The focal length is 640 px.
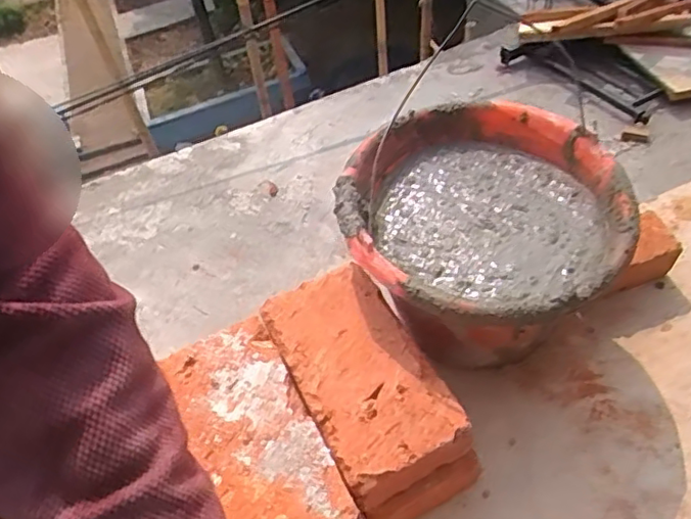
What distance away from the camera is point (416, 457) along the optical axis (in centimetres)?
45.8

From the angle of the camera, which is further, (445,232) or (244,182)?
(244,182)

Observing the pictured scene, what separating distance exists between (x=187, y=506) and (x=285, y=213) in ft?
8.20

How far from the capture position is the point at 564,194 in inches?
21.99

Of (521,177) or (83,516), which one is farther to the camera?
(521,177)

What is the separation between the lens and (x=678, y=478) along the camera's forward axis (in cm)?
52.2

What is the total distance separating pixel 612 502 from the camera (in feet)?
1.71

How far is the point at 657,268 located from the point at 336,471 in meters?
0.38

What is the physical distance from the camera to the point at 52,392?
8.35 inches

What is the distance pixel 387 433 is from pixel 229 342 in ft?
0.50

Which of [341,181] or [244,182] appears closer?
[341,181]

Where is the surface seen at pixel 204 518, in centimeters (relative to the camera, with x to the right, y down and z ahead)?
(-5.1, 9.3, 23.1)

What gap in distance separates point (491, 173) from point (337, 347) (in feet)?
0.72

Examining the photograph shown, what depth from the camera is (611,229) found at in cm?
50.7

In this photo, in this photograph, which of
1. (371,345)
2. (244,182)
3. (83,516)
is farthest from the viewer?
(244,182)

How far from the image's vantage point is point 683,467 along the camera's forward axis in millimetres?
526

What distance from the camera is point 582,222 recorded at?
1.745ft

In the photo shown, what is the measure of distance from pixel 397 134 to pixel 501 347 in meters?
0.22

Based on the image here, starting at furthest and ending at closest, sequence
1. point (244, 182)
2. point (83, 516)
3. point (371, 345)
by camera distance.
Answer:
1. point (244, 182)
2. point (371, 345)
3. point (83, 516)

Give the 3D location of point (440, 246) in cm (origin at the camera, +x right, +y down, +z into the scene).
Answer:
(8.0, -1.1, 54.5)

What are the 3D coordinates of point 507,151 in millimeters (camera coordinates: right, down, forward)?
(153, -102, 604)

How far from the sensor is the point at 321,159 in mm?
2895

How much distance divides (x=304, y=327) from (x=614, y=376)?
0.947ft
